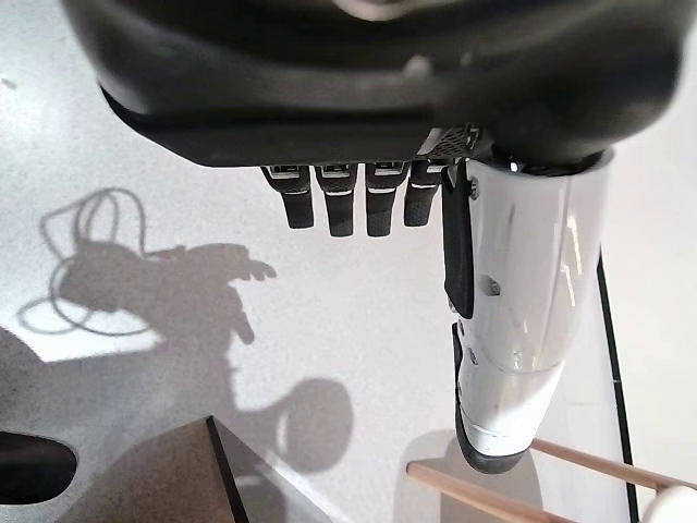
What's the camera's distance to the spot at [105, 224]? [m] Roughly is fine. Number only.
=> 0.46
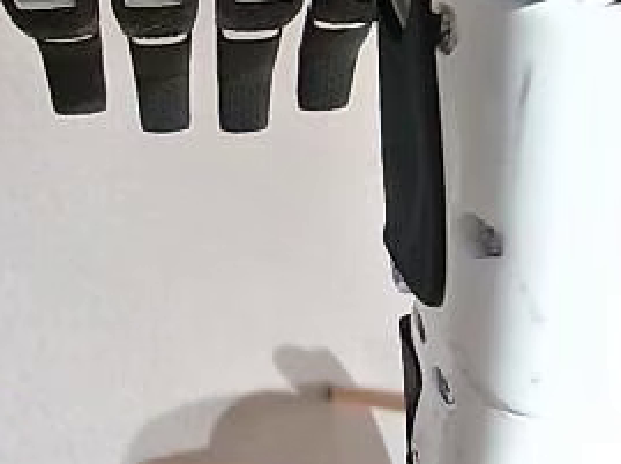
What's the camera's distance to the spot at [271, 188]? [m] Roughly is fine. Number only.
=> 1.03
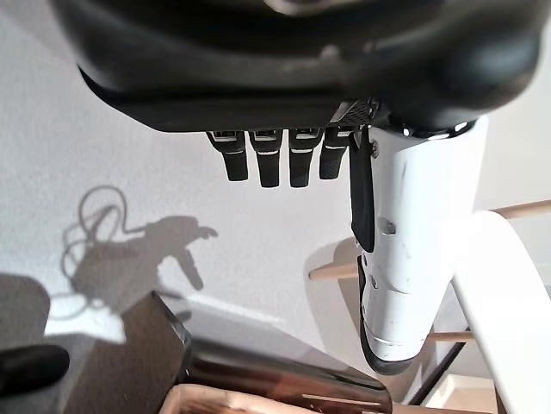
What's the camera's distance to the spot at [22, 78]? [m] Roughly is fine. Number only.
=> 0.53
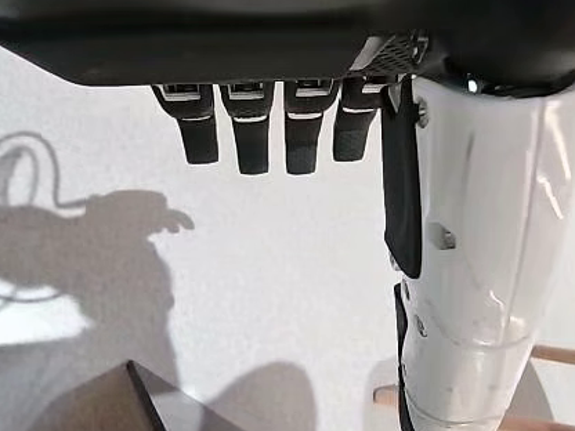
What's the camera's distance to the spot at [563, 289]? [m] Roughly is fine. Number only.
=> 1.11
